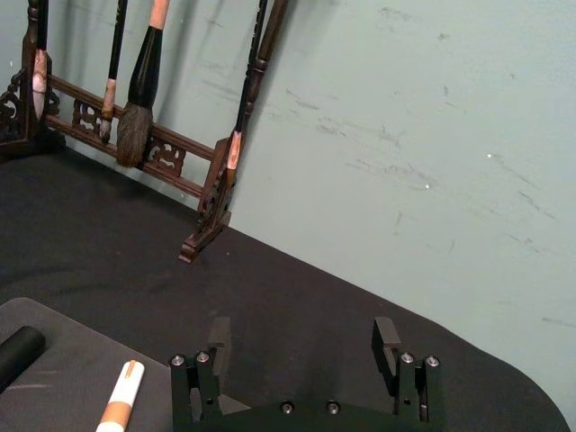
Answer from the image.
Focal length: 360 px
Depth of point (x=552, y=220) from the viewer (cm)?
The distance from the camera to point (x=552, y=220) is 34 cm.

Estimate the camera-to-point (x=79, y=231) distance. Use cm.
From the lens, point (x=79, y=231) is about 35 cm away.

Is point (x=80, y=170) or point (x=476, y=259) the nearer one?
In the depth comparison of point (x=80, y=170) and point (x=476, y=259), the closer one is point (x=476, y=259).

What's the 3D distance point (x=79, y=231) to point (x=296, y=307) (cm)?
Measured in 3D, the distance from point (x=79, y=231) to point (x=296, y=307) is 23 cm.

